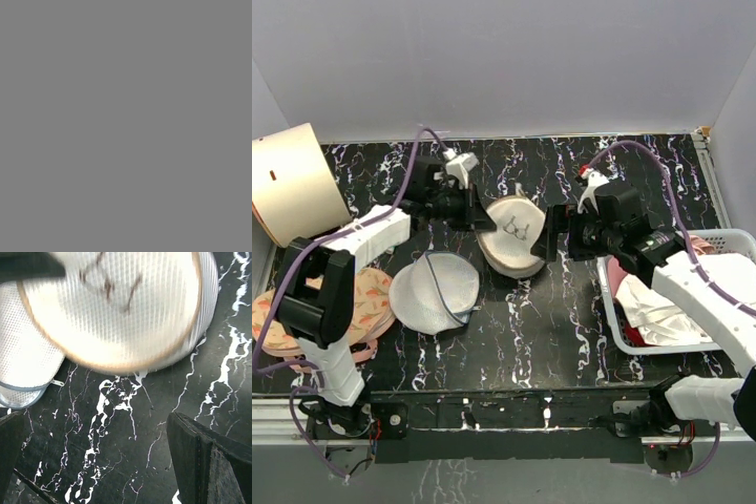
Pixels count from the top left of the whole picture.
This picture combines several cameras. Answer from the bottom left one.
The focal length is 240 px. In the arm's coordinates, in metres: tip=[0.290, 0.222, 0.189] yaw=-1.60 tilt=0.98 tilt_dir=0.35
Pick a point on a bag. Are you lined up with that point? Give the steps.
Bag: pixel (122, 308)
Spot straight below the gripper: (165, 402)
Gap right in the image ≈ -0.011 m
Gap up in the image ≈ 0.089 m
Image right, in the arm's axes = (cos(yaw), sin(yaw)) = (cos(-1.60), sin(-1.60)) = (-0.029, -1.000)
Image up, in the arm's axes = (-sin(yaw), cos(yaw)) = (1.000, -0.029)
Move = gap right · image right + gap up · image up = -0.011 · (-0.029, -1.000) + 0.089 · (1.000, -0.029) = (0.089, 0.008) m
New position = tip + move = (0.290, 0.222) + (0.089, 0.008) = (0.379, 0.230) m
Distance to move = √(0.089² + 0.008²) = 0.089 m
Lined up (within 0.02 m)? 0.089 ≥ 0.02, so no
